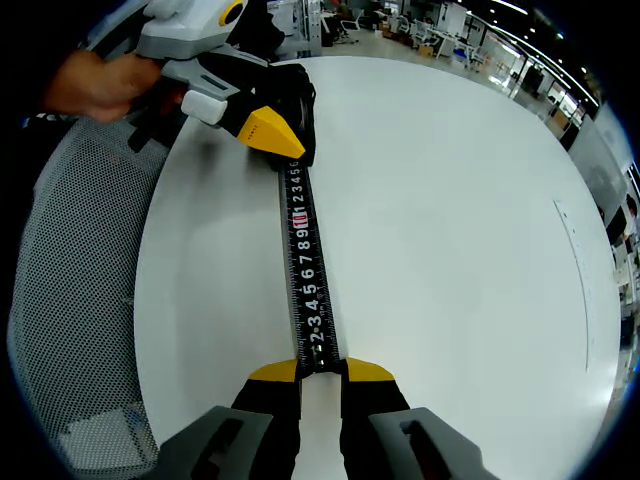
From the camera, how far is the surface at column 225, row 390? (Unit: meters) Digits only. 0.116
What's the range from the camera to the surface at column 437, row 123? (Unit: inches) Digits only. 7.9
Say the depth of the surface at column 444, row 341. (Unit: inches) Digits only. 4.9
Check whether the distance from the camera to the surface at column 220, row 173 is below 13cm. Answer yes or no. no
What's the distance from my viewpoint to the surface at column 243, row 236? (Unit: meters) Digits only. 0.154
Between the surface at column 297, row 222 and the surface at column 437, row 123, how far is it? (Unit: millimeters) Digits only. 224
